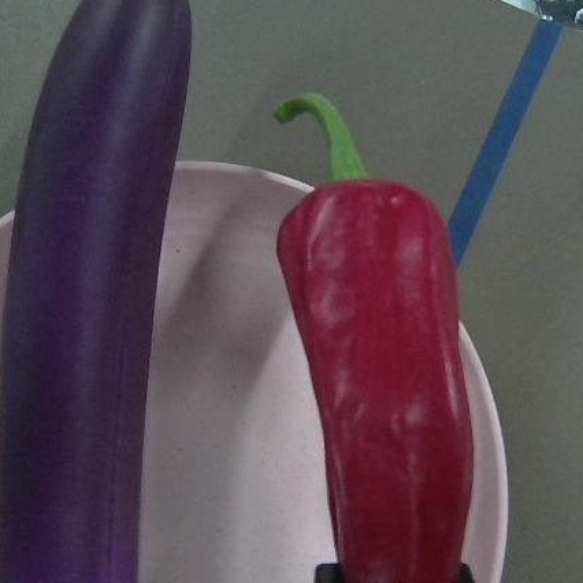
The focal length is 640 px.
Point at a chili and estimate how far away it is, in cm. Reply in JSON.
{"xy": [382, 378], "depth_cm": 11.4}
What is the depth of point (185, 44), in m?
0.188
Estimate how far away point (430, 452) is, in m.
0.110
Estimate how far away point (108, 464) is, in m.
0.164
